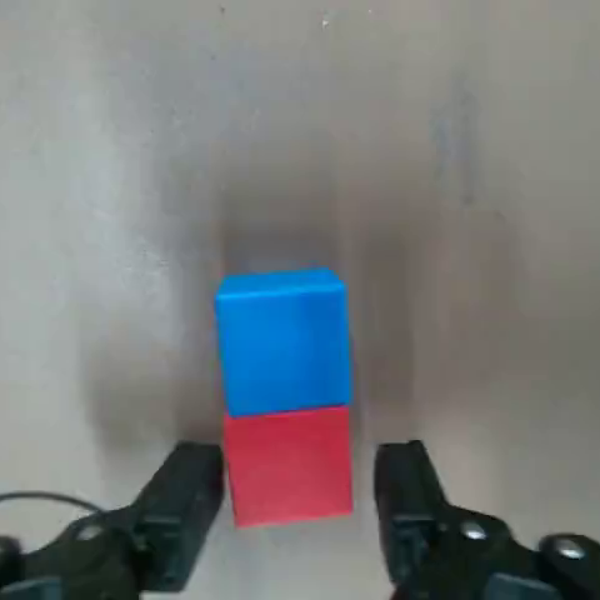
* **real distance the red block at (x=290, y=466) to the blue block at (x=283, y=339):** 3.8 cm
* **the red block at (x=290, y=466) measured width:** 3.5 cm
